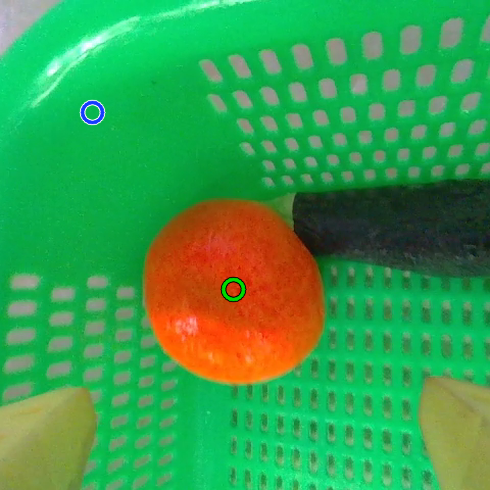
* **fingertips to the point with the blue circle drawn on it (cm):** 8
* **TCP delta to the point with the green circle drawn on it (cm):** 1 to the left, 1 up and 3 forward
